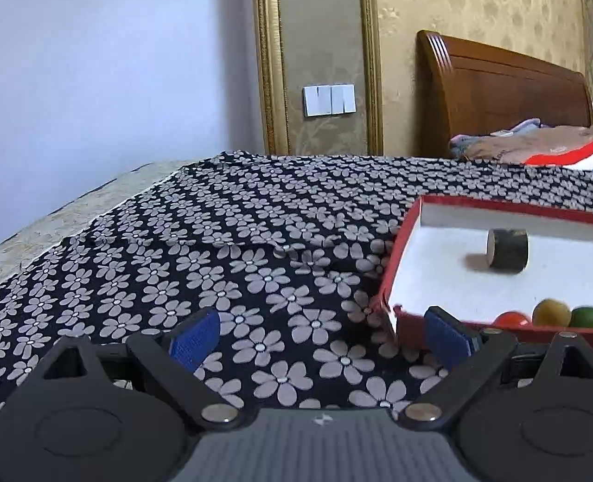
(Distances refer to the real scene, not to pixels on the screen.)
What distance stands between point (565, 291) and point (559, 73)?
2.164 metres

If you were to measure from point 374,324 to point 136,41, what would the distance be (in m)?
0.950

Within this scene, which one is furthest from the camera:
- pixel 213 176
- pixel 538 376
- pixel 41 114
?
pixel 41 114

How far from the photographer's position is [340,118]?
3.403 feet

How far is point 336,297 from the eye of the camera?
0.875 ft

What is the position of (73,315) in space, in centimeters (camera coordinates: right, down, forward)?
(-20.4, 6.9, 26.4)

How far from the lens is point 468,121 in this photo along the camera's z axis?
45.60 inches

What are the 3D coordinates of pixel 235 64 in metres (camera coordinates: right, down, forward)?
(-0.188, -0.521, 0.927)

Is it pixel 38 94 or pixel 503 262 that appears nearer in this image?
pixel 503 262

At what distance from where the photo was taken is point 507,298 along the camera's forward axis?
235 millimetres

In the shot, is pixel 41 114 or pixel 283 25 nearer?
pixel 41 114

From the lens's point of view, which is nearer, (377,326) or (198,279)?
(377,326)

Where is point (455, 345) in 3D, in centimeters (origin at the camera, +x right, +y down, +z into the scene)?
(4.9, 3.3, 9.7)

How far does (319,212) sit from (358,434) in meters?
0.385

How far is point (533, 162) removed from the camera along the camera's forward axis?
891 millimetres

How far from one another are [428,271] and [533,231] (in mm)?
144

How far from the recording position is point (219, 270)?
1.072ft

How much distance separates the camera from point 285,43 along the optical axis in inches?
34.63

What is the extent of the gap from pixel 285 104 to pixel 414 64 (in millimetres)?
569

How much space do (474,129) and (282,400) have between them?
4.357ft

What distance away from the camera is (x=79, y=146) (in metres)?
0.775

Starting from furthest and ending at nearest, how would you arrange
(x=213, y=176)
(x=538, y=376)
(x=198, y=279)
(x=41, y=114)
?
(x=41, y=114) → (x=213, y=176) → (x=198, y=279) → (x=538, y=376)

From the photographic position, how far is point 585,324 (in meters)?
0.163
